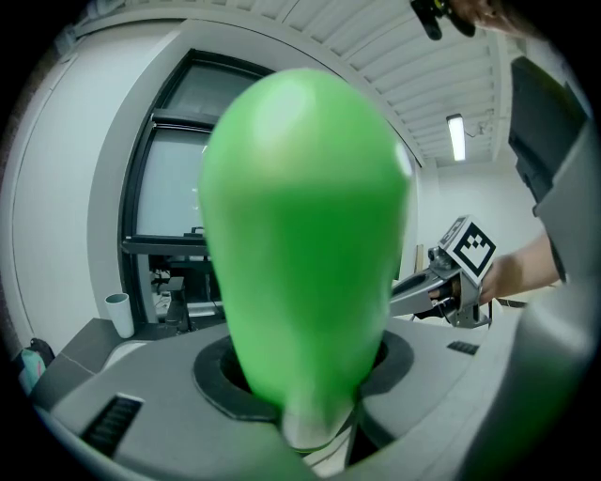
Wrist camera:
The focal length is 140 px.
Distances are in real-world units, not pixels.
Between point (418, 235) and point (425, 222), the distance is 52 centimetres.
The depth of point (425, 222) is 232 centimetres.
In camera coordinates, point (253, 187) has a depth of 6 centimetres.
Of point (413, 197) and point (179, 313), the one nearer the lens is point (179, 313).
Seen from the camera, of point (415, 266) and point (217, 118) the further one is point (415, 266).
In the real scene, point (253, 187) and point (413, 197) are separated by 304 centimetres, point to point.
